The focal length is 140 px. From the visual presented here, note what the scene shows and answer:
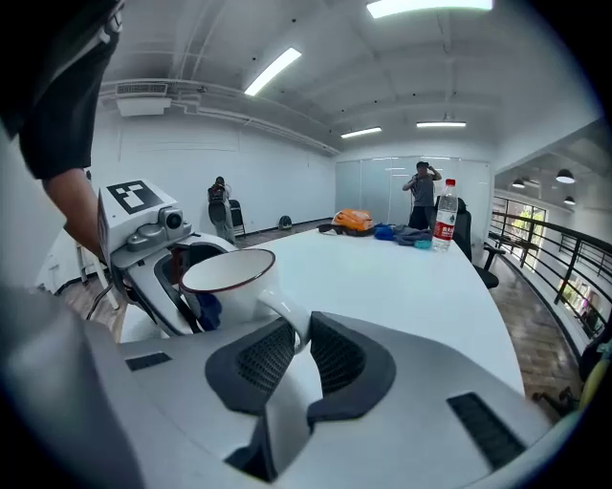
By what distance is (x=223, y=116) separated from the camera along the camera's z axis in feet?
7.533

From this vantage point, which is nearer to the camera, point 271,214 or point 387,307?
point 387,307

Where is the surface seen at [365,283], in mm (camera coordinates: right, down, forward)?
(124, 82, 267)

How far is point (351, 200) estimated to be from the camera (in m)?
5.593

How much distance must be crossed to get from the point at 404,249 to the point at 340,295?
30.7 cm

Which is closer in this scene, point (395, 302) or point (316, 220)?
point (395, 302)

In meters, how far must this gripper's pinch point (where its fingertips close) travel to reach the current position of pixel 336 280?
0.196

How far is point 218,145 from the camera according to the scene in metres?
2.775

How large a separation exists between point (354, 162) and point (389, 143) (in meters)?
1.513

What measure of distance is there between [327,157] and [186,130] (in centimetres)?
489.0

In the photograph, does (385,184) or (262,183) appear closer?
(262,183)

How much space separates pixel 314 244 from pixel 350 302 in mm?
289

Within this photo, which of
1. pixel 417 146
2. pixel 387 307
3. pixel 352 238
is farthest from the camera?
pixel 417 146

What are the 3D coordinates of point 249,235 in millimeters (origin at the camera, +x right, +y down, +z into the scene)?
(-1546, -178, 3996)

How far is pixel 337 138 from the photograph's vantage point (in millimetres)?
5072

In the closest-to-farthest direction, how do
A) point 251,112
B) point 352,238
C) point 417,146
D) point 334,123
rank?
1. point 352,238
2. point 251,112
3. point 417,146
4. point 334,123

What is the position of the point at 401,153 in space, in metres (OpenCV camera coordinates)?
(3.323, -2.999, 3.885)

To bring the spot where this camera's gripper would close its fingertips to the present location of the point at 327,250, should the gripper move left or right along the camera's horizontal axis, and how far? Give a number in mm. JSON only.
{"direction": "right", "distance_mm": 83}

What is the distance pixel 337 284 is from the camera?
0.273m

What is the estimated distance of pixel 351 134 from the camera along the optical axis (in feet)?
12.214

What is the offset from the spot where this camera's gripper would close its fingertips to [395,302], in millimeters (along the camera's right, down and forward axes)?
(160, 48, 99)

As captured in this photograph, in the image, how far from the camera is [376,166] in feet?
15.058

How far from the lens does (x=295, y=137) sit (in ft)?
12.743

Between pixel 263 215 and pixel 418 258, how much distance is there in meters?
4.147

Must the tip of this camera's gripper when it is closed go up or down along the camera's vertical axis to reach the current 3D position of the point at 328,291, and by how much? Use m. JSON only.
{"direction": "down", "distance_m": 0.039}

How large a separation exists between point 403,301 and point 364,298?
6.7cm

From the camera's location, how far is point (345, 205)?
583.2 centimetres
